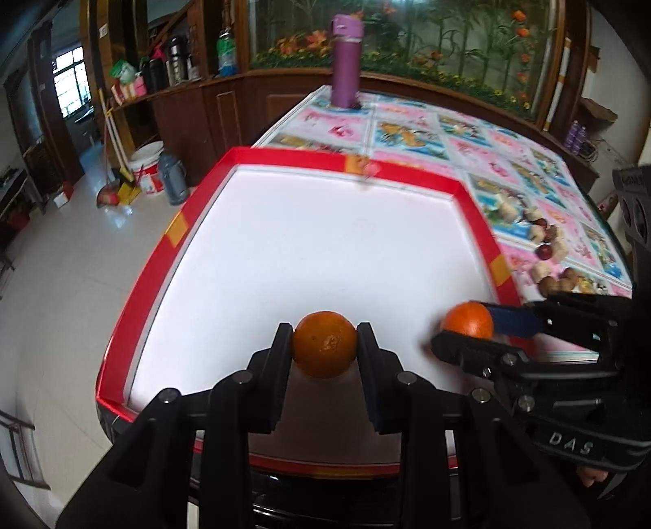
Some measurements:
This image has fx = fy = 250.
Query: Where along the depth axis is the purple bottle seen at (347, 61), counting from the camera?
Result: 37.8 cm.
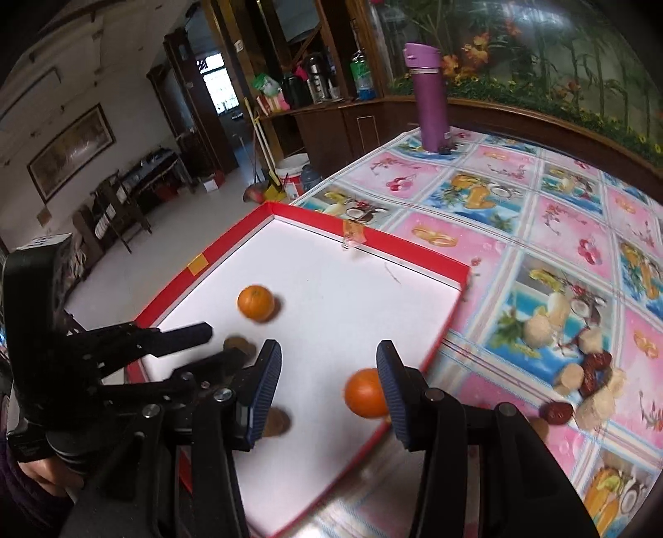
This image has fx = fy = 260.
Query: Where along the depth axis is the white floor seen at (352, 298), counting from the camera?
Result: 22.0 cm.
